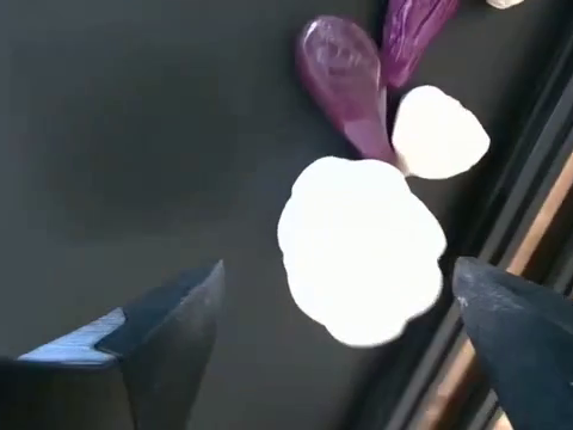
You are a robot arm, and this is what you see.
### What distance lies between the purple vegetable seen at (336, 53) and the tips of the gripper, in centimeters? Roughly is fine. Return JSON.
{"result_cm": 8}

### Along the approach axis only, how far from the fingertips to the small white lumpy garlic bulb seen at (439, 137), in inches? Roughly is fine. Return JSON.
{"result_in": 2}

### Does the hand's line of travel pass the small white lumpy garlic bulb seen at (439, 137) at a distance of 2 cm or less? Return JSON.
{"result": false}

